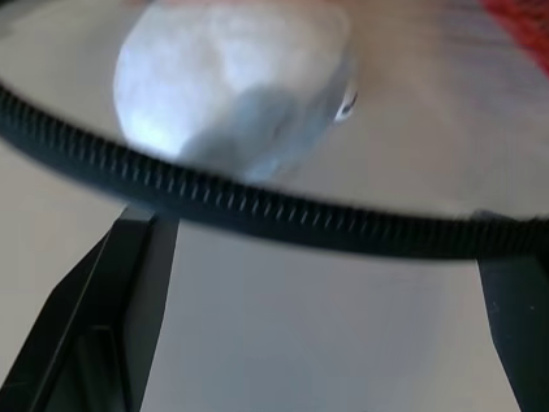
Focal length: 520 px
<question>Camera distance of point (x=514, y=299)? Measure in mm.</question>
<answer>about 102 millimetres</answer>
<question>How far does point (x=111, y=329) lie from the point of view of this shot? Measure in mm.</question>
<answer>about 79 millimetres</answer>
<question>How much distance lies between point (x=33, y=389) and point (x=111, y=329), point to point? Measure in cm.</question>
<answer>about 1.4 centimetres</answer>
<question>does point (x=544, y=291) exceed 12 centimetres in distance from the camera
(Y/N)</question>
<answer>N</answer>
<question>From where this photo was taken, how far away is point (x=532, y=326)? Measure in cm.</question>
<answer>about 9.5 centimetres</answer>
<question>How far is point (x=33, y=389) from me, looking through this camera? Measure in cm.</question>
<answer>about 6.9 centimetres</answer>
